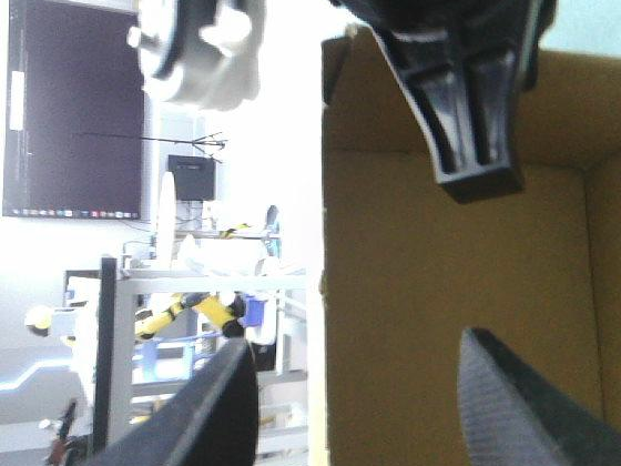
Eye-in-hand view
jaw tips to the box at (584, 267) forward along the approach axis: 195 mm
the box at (584, 267) horizontal side vs hand: Right
